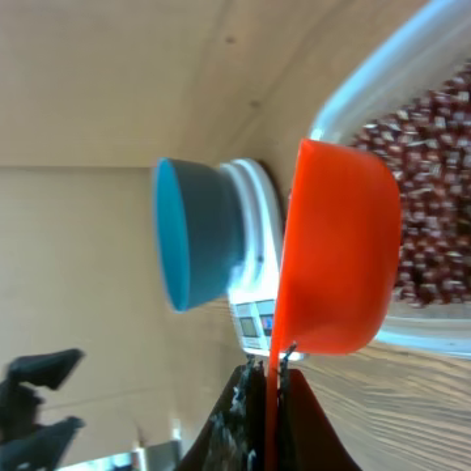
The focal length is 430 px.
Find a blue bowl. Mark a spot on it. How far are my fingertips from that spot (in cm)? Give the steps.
Where the fingertips would meet: pixel (278, 389), depth ≈ 9.5 cm
Blue bowl: pixel (199, 229), depth ≈ 38.6 cm
Forward = object depth - fingertip depth = 38.6 - 9.5 = 29.1 cm
Right of the fingertips ≈ -7.2 cm
Down from the fingertips ≈ -3.8 cm
Straight-line distance = √(forward² + right² + down²) = √(29.1² + (-7.2)² + (-3.8)²) = 30.2 cm
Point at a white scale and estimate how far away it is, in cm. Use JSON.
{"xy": [254, 275], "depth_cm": 43.9}
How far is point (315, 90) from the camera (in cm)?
35.6
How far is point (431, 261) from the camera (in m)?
0.195
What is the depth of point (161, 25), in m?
0.568
